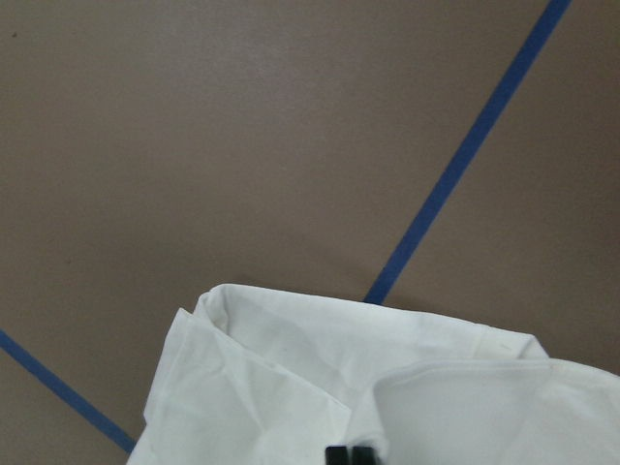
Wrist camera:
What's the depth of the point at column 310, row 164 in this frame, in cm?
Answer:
Approximately 27.6 centimetres.
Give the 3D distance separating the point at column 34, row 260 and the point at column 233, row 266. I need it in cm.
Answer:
Approximately 14.9 centimetres.
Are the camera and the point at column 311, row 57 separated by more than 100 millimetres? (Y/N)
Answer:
Y.
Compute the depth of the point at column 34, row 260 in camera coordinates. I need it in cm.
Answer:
Approximately 31.4 centimetres.
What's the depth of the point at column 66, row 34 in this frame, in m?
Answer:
Approximately 0.324 metres.
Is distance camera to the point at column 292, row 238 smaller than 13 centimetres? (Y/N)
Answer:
N.
